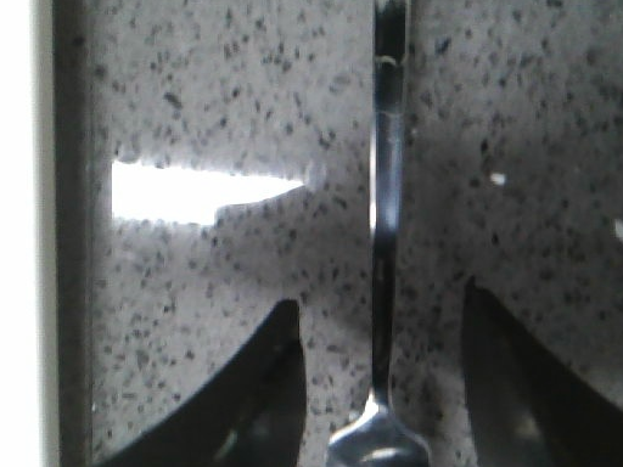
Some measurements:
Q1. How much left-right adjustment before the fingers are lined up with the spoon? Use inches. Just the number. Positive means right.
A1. -0.1

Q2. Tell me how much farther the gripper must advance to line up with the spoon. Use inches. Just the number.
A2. 0.5

